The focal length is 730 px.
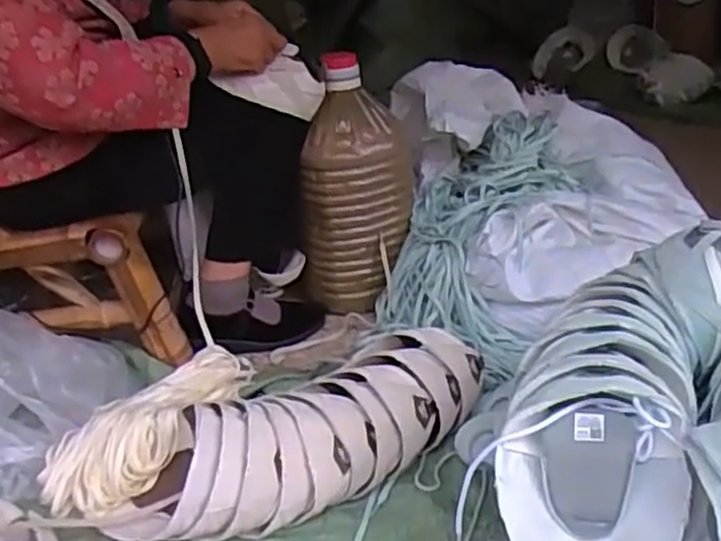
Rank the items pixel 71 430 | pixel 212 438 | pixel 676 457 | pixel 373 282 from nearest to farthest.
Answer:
pixel 676 457 → pixel 212 438 → pixel 71 430 → pixel 373 282

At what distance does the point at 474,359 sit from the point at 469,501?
0.183m

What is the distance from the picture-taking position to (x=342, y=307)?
1.240 metres

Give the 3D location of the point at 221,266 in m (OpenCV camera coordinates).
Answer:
(-0.215, -0.006, 1.140)

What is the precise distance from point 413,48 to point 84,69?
1.326 m

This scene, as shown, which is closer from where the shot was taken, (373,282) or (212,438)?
(212,438)

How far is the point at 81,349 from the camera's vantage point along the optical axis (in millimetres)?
1015

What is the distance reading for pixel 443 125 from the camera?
1.235m

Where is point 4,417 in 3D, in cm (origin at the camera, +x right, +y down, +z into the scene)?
(-48.7, 20.1, 101.4)

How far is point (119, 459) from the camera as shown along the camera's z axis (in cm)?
88.9

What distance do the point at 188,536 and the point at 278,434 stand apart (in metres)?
0.148

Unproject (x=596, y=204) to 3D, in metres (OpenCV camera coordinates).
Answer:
(0.351, -0.099, 1.083)

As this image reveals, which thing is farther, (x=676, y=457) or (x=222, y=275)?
(x=222, y=275)

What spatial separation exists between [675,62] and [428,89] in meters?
0.967

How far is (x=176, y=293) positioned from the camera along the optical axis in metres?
1.170

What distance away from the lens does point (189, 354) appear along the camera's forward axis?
1096 mm

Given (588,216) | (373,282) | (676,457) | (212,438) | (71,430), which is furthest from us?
(373,282)

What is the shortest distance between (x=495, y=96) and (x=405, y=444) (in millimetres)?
737

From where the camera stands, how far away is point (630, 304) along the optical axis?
2.445 feet

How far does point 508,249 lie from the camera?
1.072 m

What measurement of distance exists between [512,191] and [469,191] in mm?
73

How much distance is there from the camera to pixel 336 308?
124.3 centimetres

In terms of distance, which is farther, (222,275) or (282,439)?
(222,275)
